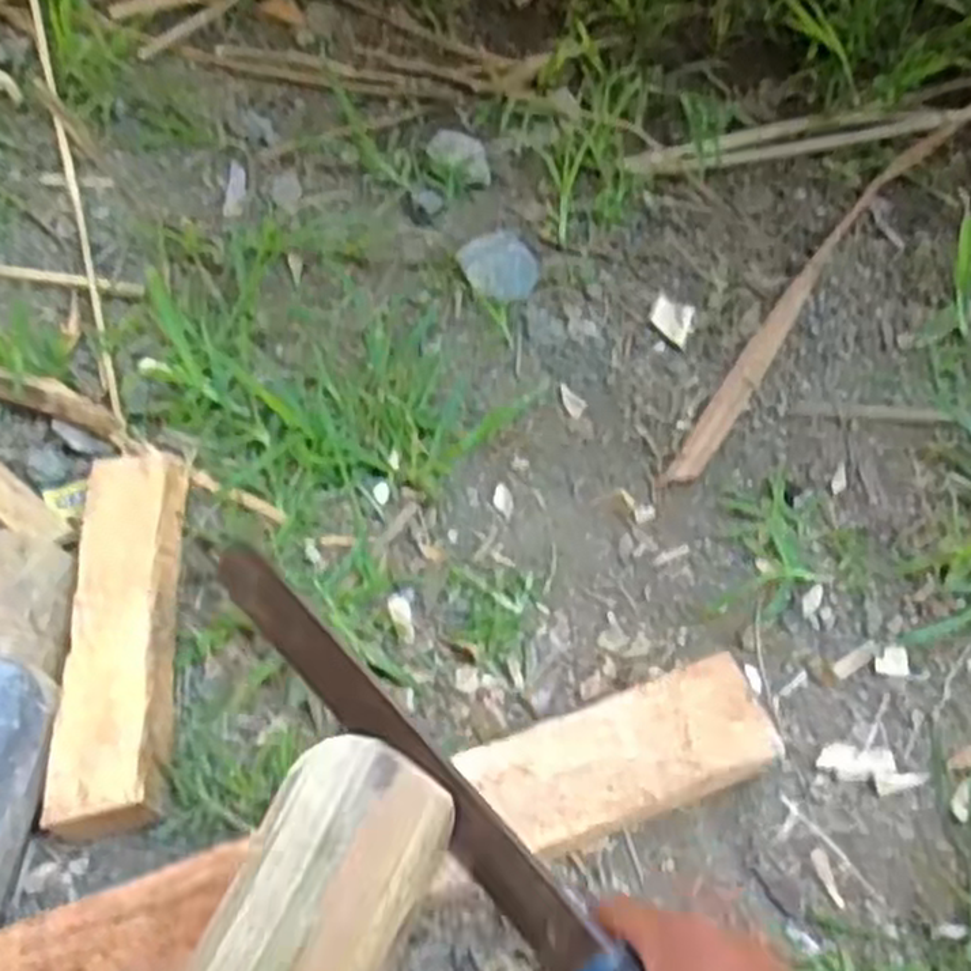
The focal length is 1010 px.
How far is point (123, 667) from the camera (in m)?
0.473
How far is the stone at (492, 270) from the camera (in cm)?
62.7
